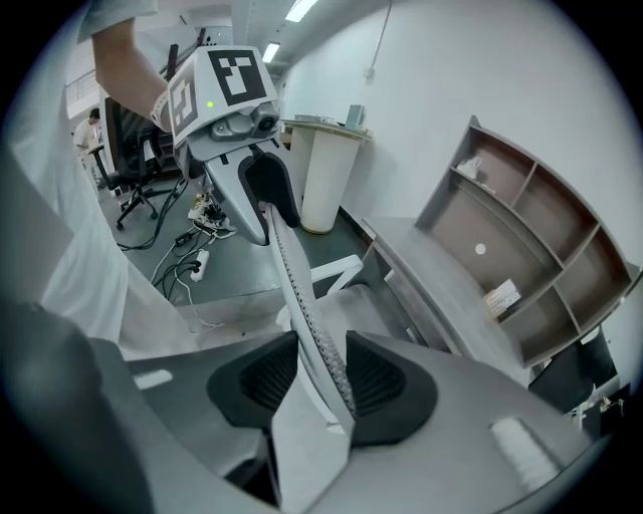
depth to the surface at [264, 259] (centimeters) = 90.8
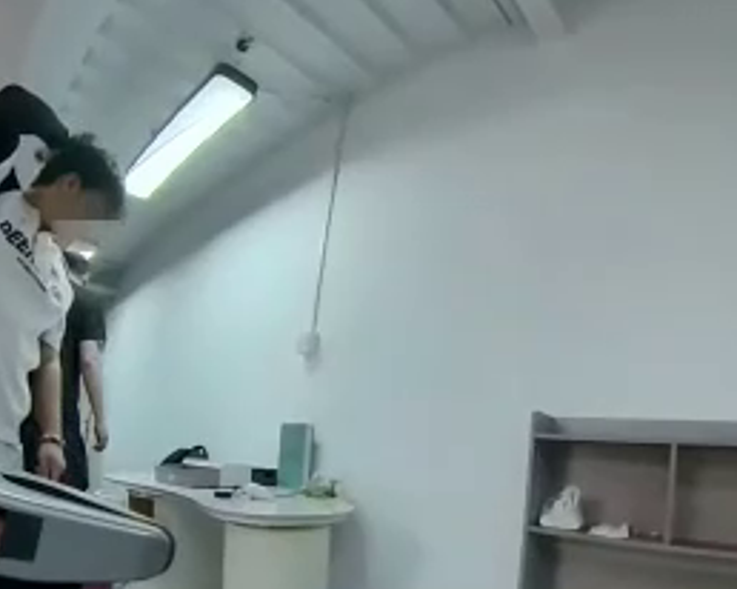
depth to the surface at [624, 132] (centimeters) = 115.4
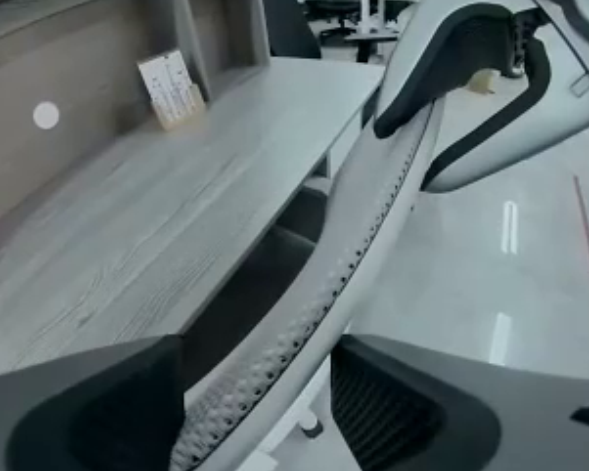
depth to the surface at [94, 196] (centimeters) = 41.6
